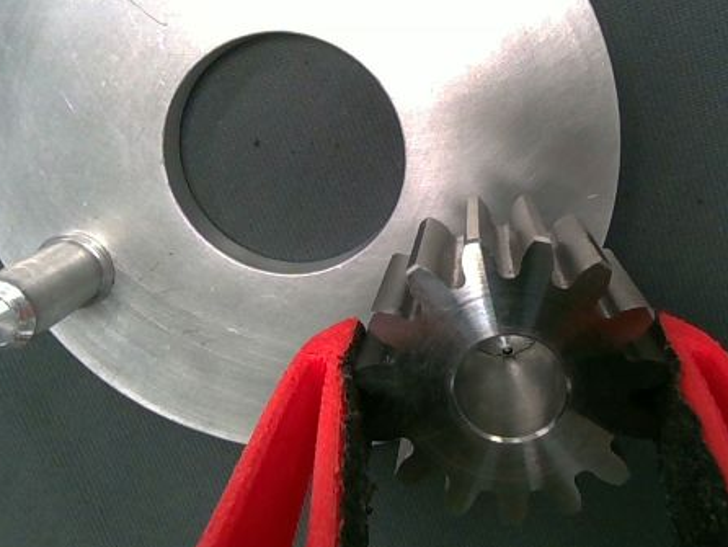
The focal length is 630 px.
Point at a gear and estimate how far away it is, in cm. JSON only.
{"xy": [497, 322], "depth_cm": 8.0}
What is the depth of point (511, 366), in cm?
8.4
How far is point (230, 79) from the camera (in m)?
0.129
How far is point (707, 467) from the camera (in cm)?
6.9
